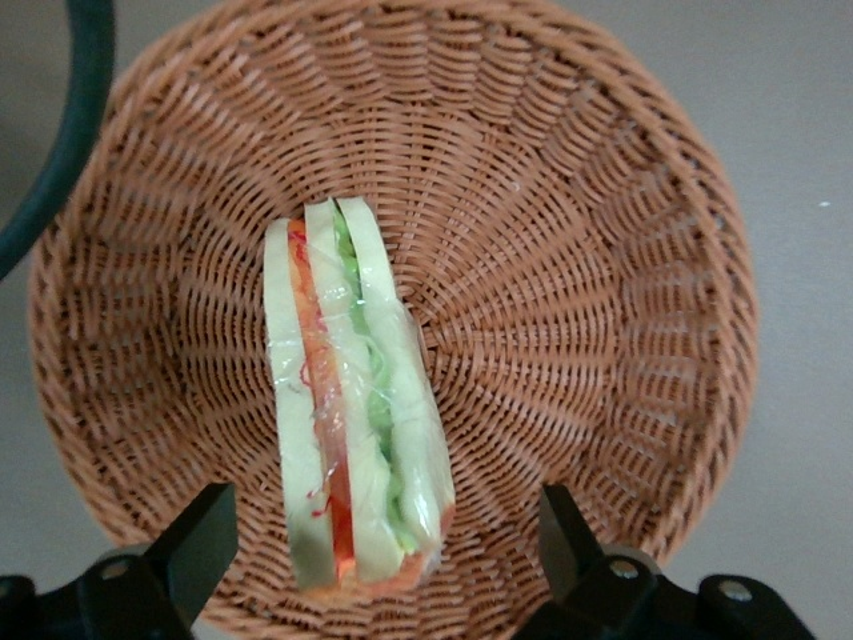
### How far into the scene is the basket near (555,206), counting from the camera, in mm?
The camera is 231 mm from the basket near (555,206).

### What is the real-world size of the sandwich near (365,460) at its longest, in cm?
It's about 14.5 cm long.

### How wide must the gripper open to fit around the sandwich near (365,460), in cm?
Probably around 5.1 cm.

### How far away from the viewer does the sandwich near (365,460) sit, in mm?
The depth is 160 mm.

